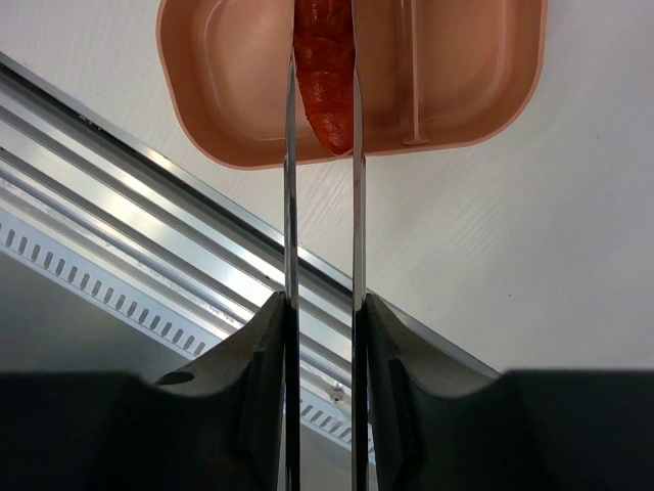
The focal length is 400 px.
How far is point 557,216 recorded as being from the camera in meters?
0.263

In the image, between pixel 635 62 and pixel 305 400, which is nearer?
pixel 635 62

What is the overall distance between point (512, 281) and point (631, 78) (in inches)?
5.56

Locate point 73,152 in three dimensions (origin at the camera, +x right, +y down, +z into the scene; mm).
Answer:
(-183, -69, 281)

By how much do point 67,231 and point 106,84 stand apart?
12.2 cm

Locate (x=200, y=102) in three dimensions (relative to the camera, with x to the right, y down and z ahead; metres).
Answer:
(-0.077, -0.087, 0.237)

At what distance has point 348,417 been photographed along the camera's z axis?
1.188ft

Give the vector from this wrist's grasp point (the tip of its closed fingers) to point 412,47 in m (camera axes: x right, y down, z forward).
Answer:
(0.044, -0.124, 0.058)

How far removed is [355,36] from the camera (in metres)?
0.224

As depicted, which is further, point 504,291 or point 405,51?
point 504,291

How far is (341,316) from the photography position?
12.48 inches

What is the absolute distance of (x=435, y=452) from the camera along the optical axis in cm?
4.8

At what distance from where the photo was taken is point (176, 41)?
21.3 cm

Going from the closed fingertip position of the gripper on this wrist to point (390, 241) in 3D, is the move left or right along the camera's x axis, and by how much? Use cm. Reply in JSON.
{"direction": "right", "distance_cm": 4.4}

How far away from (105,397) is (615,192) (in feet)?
0.985

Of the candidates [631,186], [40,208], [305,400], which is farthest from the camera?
[305,400]

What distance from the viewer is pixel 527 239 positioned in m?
0.272

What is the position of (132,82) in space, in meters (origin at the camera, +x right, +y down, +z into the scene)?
(-0.127, -0.107, 0.254)

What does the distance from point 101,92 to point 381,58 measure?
0.182 metres

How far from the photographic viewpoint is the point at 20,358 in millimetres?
376

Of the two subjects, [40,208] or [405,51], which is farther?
[40,208]

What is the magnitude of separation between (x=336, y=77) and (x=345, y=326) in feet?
0.651

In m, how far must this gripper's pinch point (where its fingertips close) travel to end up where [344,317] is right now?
0.172

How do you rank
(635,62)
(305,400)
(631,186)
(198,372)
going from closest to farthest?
(198,372)
(635,62)
(631,186)
(305,400)

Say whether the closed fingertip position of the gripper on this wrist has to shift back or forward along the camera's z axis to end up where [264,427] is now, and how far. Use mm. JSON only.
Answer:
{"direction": "back", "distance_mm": 80}

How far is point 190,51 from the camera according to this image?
8.93 inches

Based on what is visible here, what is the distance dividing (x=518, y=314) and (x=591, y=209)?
0.296 feet
